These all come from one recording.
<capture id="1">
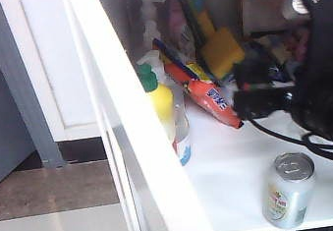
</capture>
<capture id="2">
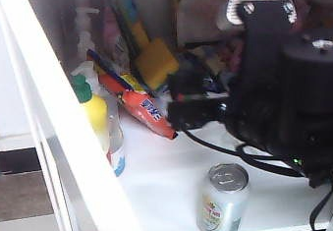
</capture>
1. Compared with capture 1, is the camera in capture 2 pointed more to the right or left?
Right
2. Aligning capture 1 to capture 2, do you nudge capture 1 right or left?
Left
